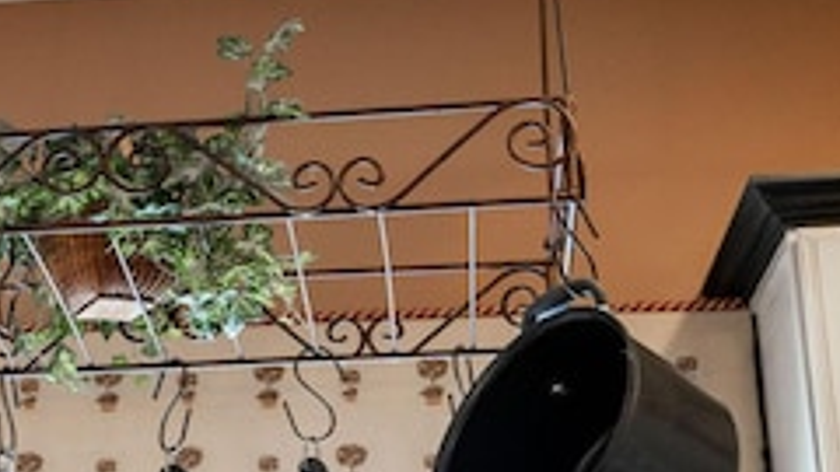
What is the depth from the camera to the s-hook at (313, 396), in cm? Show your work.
Edges: (288, 368), (333, 438)
Real size parallel to the image plane ≈ 9.2 cm
Apparent size = sqrt((333 - 288)^2 + (438 - 368)^2) = 83 px
Focal length ≈ 1810 px
Depth = focal length * real size / apparent size = 1810 * 9.2 / 83 = 200.6 cm
